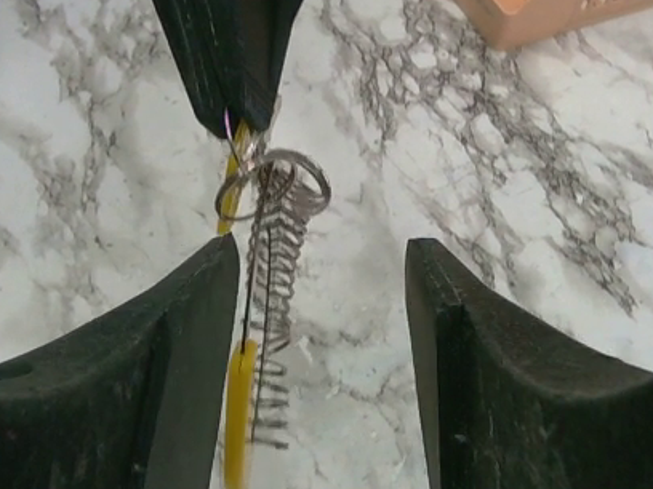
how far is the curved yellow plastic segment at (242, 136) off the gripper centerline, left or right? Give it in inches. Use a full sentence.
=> Measured left/right from the fingertips, the curved yellow plastic segment at (242, 136) sits 0.7 inches to the left.
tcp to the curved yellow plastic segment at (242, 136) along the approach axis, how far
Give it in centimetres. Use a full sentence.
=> Along the gripper's pointing direction, the curved yellow plastic segment at (242, 136) lies ahead of the fingertips by 1.8 centimetres.
